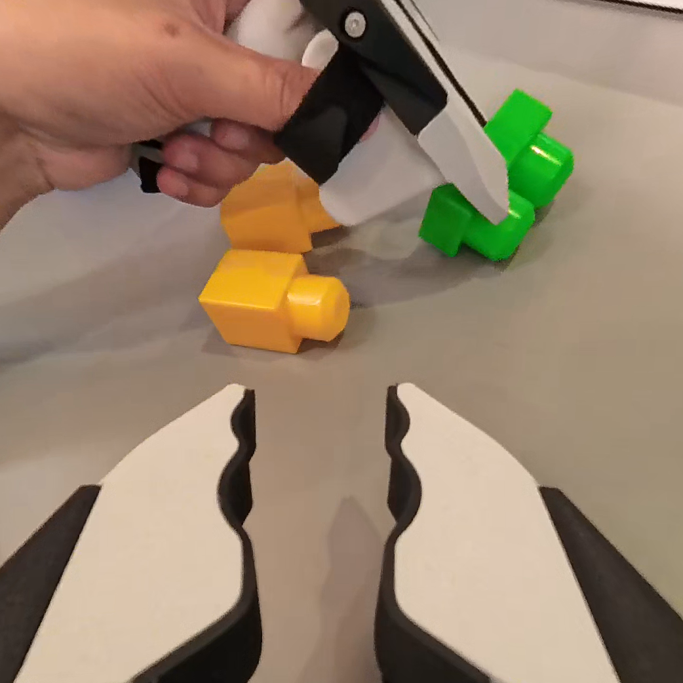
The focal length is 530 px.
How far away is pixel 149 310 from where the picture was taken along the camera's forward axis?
0.28 meters

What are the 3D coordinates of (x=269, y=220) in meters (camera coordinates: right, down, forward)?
(-0.035, -0.054, 0.262)

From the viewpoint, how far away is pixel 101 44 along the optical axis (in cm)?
17.9

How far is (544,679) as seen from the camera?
0.190 ft

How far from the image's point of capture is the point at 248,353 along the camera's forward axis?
24.8 cm

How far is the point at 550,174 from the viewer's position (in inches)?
9.38

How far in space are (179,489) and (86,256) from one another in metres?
0.28

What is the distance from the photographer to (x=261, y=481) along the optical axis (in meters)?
0.21

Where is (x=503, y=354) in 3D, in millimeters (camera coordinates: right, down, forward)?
(64, 8, 217)

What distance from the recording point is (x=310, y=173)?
0.20 meters

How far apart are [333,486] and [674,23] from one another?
309 millimetres

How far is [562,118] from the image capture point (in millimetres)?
296

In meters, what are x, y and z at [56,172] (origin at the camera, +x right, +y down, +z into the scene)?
(-0.114, -0.064, 0.219)

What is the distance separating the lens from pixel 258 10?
7.99 inches
